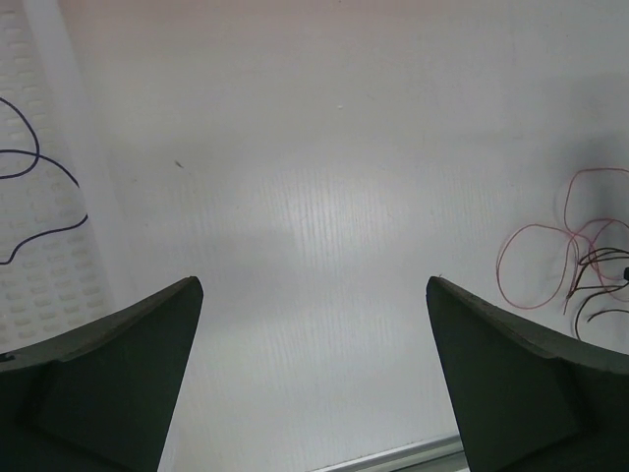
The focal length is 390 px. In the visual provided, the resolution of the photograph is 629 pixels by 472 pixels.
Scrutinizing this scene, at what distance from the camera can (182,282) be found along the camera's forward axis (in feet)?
0.445

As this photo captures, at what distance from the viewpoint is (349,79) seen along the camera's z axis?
1.011ft

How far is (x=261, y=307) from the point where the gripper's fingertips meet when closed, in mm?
169

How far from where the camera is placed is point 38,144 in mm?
262

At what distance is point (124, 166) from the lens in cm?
28.3

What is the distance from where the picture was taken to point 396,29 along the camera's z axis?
0.312m

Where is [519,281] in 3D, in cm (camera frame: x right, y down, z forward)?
(20.8, 3.2, 35.8)

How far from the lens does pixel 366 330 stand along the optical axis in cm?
33.3

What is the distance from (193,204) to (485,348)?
0.809ft

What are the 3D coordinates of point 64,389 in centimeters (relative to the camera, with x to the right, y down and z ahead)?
(-4.5, 2.6, 7.1)

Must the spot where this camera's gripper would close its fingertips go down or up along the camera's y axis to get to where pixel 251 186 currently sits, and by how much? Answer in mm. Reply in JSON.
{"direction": "up", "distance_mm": 66}

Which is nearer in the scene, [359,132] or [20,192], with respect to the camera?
[20,192]

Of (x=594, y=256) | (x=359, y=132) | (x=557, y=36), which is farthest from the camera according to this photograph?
(x=594, y=256)

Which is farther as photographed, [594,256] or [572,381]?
[594,256]

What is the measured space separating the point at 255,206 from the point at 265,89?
3.65 inches

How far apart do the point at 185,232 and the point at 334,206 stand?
0.398 feet

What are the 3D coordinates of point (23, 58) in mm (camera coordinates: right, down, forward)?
(-189, -129, 256)

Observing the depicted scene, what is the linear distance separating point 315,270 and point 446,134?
0.549 ft

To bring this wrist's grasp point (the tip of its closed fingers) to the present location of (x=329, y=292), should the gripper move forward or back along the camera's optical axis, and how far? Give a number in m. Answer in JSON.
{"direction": "forward", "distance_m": 0.173}

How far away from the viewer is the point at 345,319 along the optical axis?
32.8 cm

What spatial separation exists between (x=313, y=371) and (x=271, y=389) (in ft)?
0.125

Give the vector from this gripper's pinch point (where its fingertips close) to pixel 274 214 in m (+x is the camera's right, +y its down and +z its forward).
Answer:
(-0.023, -0.044, 0.158)

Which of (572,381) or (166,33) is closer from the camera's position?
(572,381)

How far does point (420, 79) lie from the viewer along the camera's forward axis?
12.59 inches

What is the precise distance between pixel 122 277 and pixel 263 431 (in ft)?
0.568

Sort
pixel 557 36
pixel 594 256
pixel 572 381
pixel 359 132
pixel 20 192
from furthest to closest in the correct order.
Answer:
pixel 594 256 > pixel 557 36 > pixel 359 132 > pixel 20 192 > pixel 572 381

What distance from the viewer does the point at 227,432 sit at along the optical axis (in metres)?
0.318
